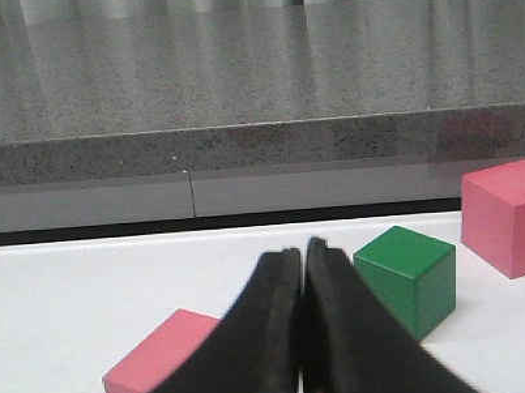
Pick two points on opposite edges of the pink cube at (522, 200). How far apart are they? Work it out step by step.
Real size ~ 8.9 cm
Edge pixels: (522, 159), (522, 274)
Apparent size = 274 - 159 = 115 px
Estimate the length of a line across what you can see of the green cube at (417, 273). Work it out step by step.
Real size ~ 6.5 cm
Edge pixels: (382, 234), (450, 311)
Apparent size = sqrt((450 - 382)**2 + (311 - 234)**2) = 103 px
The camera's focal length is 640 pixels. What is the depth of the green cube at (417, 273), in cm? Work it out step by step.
Distance = focal length * real size / apparent size = 640 * 6.5 / 103 = 40.4 cm
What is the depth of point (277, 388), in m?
0.075
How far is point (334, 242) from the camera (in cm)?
52.0
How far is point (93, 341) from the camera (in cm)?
42.7
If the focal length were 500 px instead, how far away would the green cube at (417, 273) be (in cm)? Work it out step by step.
Distance = focal length * real size / apparent size = 500 * 6.5 / 103 = 31.6 cm
